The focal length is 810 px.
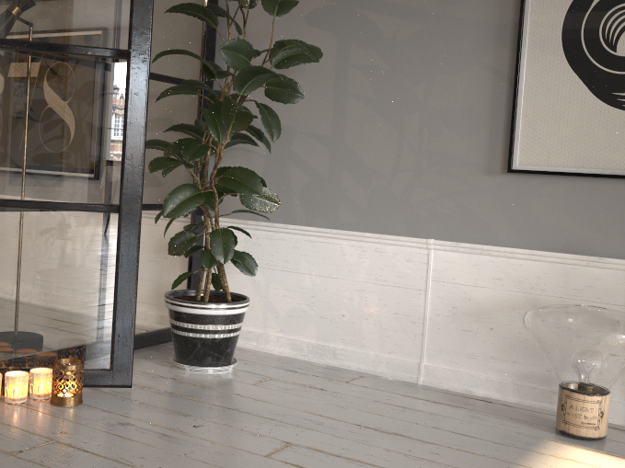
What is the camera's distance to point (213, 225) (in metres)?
3.41

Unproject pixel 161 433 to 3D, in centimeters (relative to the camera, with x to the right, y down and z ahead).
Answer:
(-47, 62, 252)

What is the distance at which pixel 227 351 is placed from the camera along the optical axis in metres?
3.33

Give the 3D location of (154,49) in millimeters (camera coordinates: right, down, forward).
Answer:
(-697, -814, 3530)

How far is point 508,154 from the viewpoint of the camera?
321 centimetres

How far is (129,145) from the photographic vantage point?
2870mm

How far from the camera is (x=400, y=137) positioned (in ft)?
11.3

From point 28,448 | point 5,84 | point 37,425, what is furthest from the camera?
point 5,84

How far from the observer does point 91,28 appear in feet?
9.24

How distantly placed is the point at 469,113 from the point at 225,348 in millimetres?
1365

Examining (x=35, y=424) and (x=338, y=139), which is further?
(x=338, y=139)

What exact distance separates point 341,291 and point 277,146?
2.39 ft

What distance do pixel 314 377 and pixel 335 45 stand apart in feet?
4.71

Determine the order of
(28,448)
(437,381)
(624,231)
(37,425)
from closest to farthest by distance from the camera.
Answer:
(28,448) < (37,425) < (624,231) < (437,381)

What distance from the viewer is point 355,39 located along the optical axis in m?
3.52

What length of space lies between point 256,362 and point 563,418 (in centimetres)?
131

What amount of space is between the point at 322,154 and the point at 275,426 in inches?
54.0

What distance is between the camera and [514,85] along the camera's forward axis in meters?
3.16

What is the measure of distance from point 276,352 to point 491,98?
147 cm

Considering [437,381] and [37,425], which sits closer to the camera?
[37,425]

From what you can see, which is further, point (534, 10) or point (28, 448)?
point (534, 10)

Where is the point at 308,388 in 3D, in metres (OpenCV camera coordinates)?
(-0.02, 0.60, 3.20)

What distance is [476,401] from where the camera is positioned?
319 centimetres
